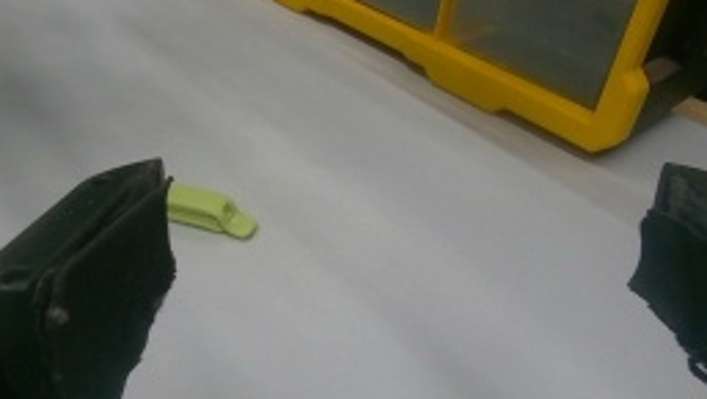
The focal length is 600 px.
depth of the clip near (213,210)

247 millimeters

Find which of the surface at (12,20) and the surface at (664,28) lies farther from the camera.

The surface at (12,20)

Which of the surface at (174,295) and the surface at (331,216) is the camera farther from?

The surface at (331,216)

